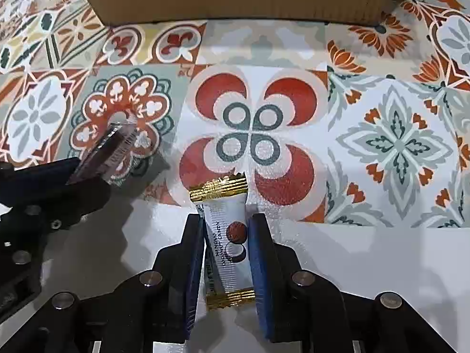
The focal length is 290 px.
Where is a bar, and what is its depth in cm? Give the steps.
Position in the image: (109, 149)
Endpoints: (91, 144), (119, 166)
Size in the image = √((119 − 91)² + (166 − 144)²) = 36 px
Actual size ≈ 1.8 cm
Depth = focal length × actual size / size in the image = 290 × 1.8 / 36 = 14.5 cm
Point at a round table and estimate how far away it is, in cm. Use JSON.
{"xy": [435, 292], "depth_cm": 11.6}
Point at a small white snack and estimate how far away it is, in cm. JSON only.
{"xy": [226, 237], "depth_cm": 11.5}
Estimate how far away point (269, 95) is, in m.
0.182
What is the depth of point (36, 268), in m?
0.082
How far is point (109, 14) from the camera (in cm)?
21.9
